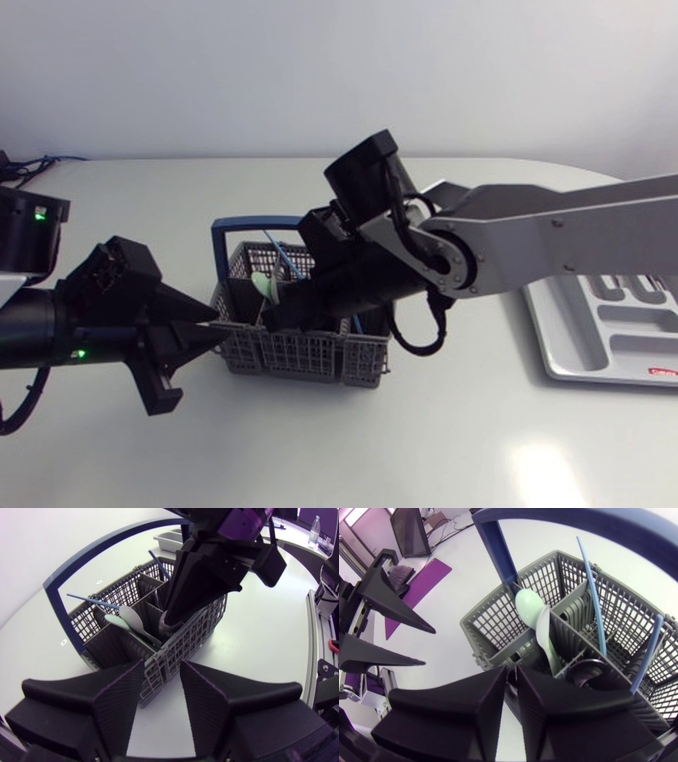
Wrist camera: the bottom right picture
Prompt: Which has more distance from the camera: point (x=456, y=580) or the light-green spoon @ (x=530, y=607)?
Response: point (x=456, y=580)

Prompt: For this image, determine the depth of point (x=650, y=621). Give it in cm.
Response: approx. 10.8 cm

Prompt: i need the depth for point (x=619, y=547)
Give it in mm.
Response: approx. 290 mm

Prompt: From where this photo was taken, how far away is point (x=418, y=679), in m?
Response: approx. 0.315 m

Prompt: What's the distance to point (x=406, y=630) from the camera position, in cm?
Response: approx. 42.5 cm

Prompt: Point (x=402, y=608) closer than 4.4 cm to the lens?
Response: nope

